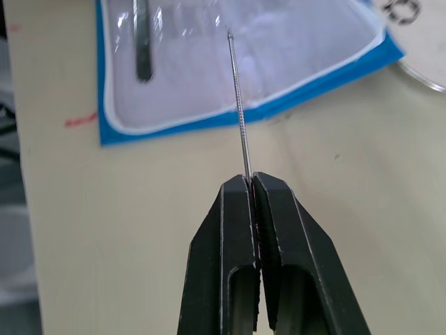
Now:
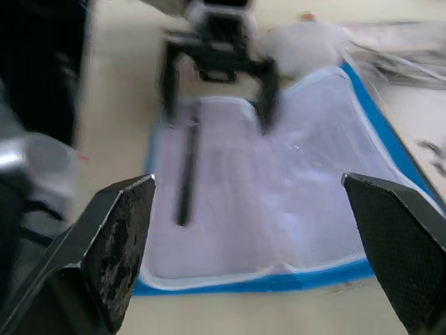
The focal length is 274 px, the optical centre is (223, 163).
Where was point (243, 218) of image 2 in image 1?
[203, 67]
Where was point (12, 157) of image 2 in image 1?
out of view
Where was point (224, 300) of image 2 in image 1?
[191, 136]
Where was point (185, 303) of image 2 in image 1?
[156, 143]
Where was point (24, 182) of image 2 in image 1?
out of view
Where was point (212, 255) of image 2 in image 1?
[177, 103]
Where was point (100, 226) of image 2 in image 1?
on the gripper
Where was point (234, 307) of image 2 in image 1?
[201, 139]
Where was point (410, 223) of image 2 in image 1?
on the gripper
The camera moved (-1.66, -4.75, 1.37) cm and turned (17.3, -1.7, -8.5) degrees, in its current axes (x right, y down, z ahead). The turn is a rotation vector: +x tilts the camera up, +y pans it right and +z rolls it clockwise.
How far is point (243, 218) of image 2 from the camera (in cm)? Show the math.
In image 1: (203, 67)
Lens distortion: small
Corrected for the turn = (203, 67) rotated by (-17.3, 1.7, 8.5) degrees = (220, 152)
Disparity in y = 152 - 218 = -66 px
Pixels from centre = 152 - 163 = -11 px
Depth = (focal length * move down - pixels from centre * move ahead) / disparity = (274 * (-4.75) - (-11) * 1.37) / (-66) = (-1301.5 - (-15.07)) / (-66) = -1286.43 / (-66) = 19.5 cm
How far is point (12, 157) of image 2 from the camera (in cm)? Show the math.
In image 1: out of view, so can't triangulate
Estimated depth ~ 34.2 cm
